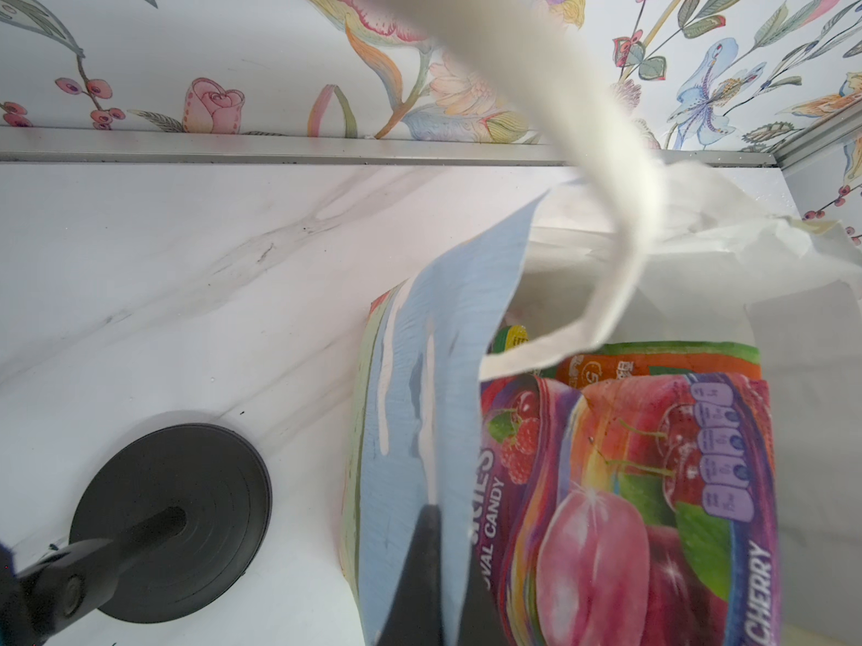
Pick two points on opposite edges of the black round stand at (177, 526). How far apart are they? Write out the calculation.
Actual size ≈ 11.4 cm
Opposite edges: (139, 438), (210, 602)
Size in the image = √((210 − 139)² + (602 − 438)²) = 179 px
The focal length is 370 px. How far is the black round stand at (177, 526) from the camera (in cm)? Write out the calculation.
Distance = focal length × actual size / size in the image = 370 × 11.4 / 179 = 23.6 cm
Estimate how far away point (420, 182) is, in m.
0.39
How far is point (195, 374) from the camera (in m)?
0.28
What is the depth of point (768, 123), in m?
0.60
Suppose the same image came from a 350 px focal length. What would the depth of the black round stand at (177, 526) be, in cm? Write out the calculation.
Distance = focal length × actual size / size in the image = 350 × 11.4 / 179 = 22.3 cm
